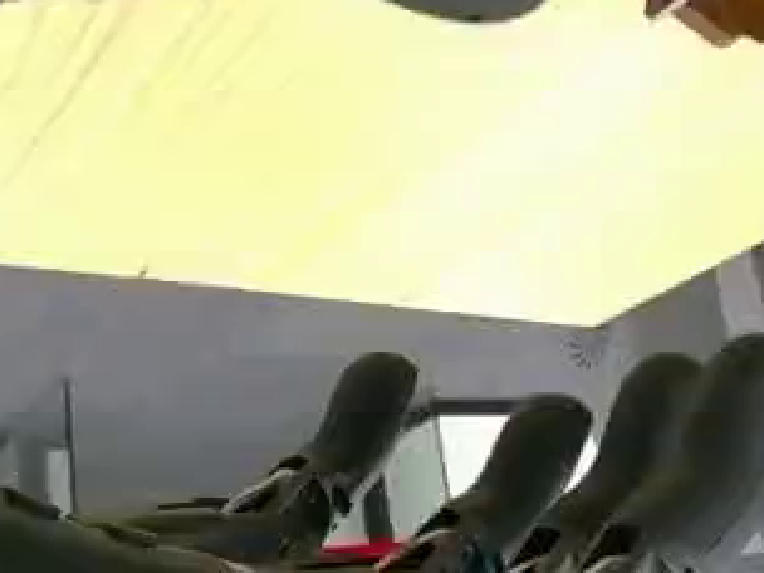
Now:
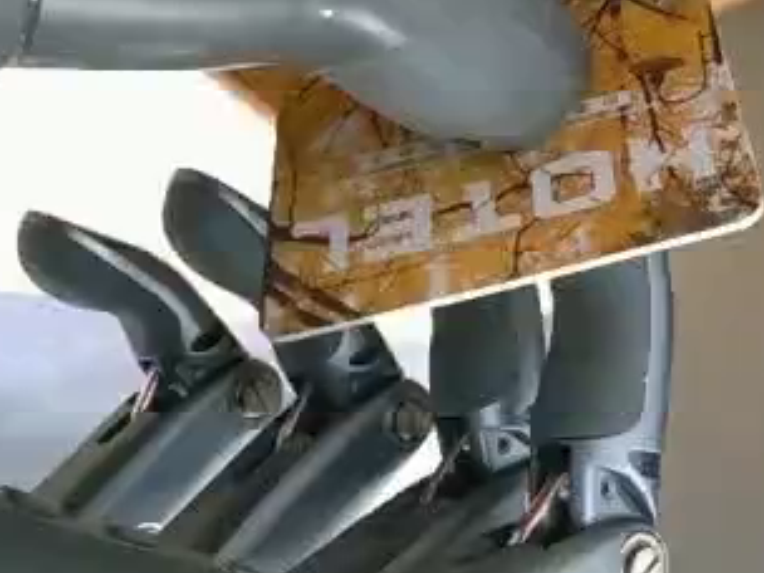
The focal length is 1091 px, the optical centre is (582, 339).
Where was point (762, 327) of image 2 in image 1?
out of view
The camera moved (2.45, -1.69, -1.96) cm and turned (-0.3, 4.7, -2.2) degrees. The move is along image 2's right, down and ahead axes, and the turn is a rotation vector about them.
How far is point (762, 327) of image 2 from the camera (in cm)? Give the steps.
Match in image 1: out of view, so can't triangulate
Depth ≈ 28.2 cm
